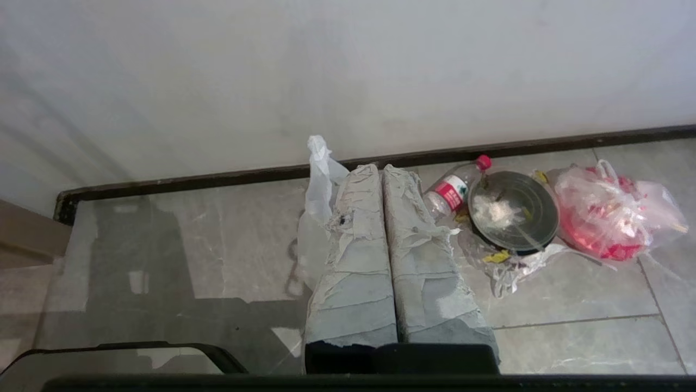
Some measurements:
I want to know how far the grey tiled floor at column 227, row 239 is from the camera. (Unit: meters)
around 0.776 m
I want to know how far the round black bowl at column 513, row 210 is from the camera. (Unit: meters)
around 0.683 m
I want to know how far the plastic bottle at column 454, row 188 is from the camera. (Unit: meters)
around 0.714 m
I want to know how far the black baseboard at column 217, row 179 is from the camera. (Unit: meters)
around 0.810 m
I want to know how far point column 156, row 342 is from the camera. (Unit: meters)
around 0.461 m
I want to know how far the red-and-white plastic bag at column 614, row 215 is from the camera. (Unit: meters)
around 0.646 m
